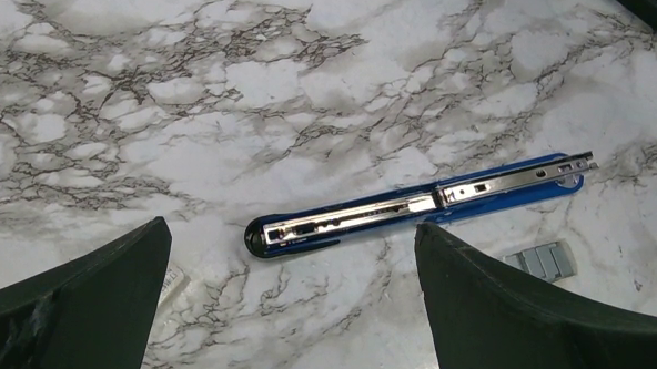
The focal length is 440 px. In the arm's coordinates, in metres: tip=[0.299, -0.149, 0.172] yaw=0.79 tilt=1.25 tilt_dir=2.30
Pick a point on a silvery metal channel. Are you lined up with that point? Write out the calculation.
Silvery metal channel: at (445, 196)
Spot straight below the gripper: (252, 287)
Offset right in the image ≈ 0.133 m
Offset up in the image ≈ 0.064 m
Image right, in the arm's axes = (cos(yaw), sin(yaw)) = (cos(0.79), sin(0.79)) = (0.704, 0.710)
Image up, in the arm's axes = (-sin(yaw), cos(yaw)) = (-0.710, 0.704)
Move = offset right × image right + offset up × image up = 0.133 × (0.704, 0.710) + 0.064 × (-0.710, 0.704) = (0.048, 0.139) m
Goal = tip + move = (0.299, -0.149) + (0.048, 0.139) = (0.347, -0.010) m
Distance to move = √(0.048² + 0.139²) = 0.147 m
Lined up (within 0.02 m)? 0.147 ≥ 0.02, so no
